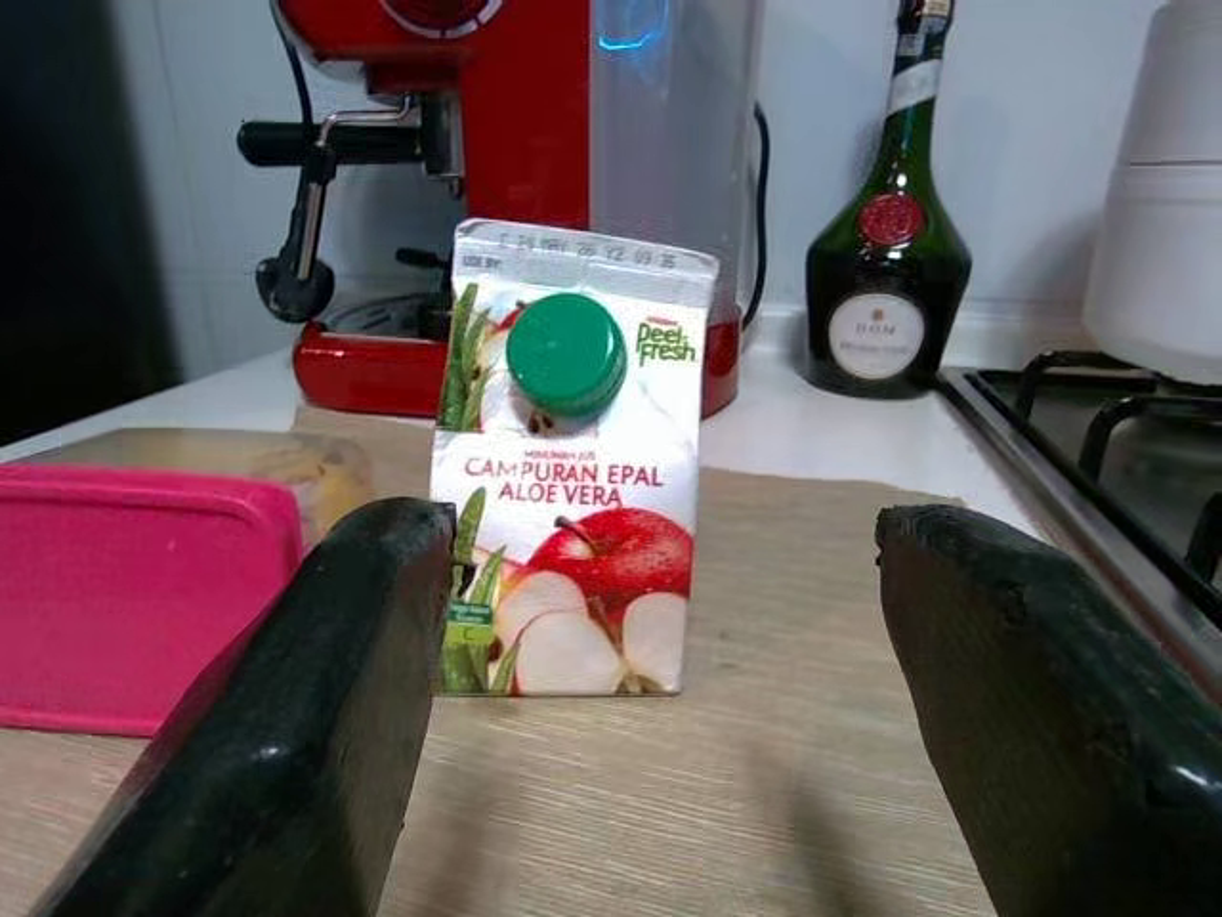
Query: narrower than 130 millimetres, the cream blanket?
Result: Not in this picture
Query: Is a juice carton visible?
Result: Yes
